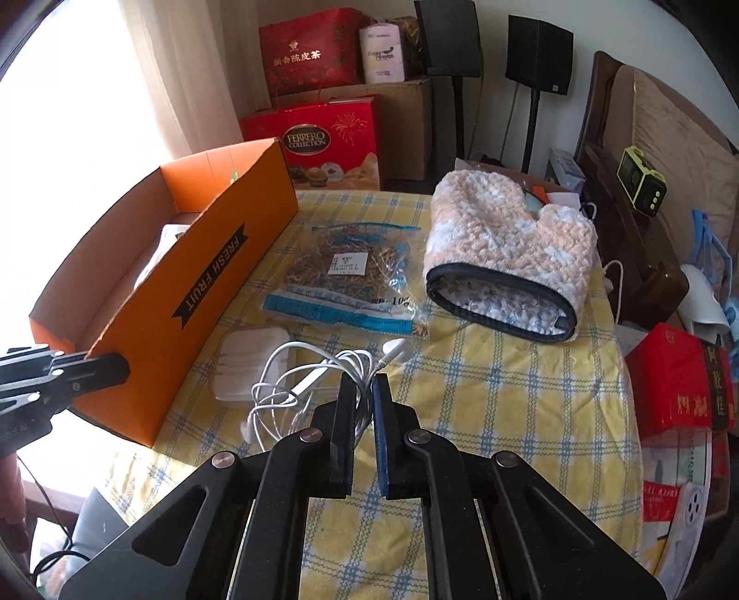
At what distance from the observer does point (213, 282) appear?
200 mm

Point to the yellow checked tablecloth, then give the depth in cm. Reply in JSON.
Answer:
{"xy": [508, 393], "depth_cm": 16.0}

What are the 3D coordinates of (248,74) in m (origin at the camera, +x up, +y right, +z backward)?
(0.568, -0.280, -0.478)

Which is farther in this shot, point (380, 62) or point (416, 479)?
point (380, 62)

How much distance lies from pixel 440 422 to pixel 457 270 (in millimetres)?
93

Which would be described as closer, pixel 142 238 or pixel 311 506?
pixel 311 506

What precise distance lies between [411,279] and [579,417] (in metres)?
0.16

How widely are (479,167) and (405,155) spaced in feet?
0.59

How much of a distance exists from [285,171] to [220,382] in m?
0.21

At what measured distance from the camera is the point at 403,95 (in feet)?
1.60

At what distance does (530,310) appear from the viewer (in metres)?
0.19

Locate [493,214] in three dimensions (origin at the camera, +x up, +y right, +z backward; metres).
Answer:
(0.082, 0.117, -0.226)

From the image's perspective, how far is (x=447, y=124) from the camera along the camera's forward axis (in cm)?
71.9

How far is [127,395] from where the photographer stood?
130 mm

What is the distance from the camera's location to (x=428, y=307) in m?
0.21

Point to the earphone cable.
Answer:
[314, 383]

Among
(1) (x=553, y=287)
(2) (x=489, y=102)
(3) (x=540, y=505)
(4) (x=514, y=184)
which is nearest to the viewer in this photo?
(3) (x=540, y=505)

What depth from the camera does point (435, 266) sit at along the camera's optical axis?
0.18 m

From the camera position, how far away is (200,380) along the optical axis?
18.7cm
